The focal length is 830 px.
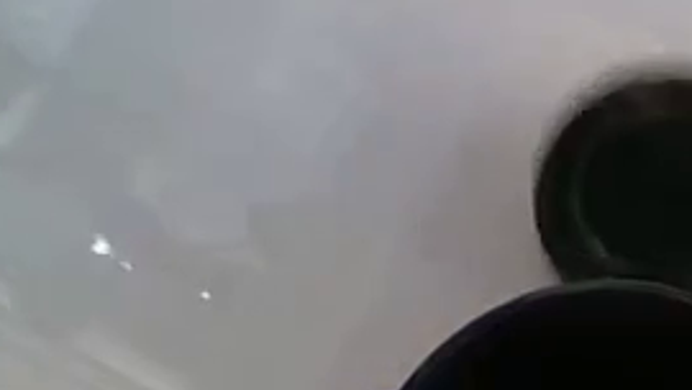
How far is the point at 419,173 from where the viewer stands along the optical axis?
25.6 centimetres

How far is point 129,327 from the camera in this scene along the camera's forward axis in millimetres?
271

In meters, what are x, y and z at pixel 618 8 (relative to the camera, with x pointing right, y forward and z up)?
(0.084, 0.251, 0.057)

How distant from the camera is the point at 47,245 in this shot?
285 millimetres

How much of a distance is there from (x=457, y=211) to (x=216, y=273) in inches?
3.02

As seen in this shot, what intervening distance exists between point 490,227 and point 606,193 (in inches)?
4.45

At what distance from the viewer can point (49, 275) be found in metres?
0.28

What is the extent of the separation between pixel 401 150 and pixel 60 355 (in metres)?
0.12

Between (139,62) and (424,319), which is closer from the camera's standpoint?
(424,319)

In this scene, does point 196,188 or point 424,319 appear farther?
point 196,188

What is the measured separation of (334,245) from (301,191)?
0.02m

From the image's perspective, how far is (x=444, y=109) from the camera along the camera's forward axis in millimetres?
259

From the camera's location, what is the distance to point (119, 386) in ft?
0.88

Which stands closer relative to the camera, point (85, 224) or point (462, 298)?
point (462, 298)

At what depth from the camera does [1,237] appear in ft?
0.95

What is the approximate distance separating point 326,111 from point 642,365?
206mm

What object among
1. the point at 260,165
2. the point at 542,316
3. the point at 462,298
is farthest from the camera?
the point at 260,165

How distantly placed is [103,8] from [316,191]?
9.7cm

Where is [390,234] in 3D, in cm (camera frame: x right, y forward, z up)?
(1.4, 25.4, -1.2)

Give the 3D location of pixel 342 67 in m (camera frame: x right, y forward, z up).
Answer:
(0.000, 0.271, 0.039)

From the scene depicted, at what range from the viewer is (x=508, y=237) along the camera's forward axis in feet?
0.80

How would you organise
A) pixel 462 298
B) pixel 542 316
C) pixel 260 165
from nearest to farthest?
pixel 542 316, pixel 462 298, pixel 260 165

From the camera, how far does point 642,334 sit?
2.75 inches
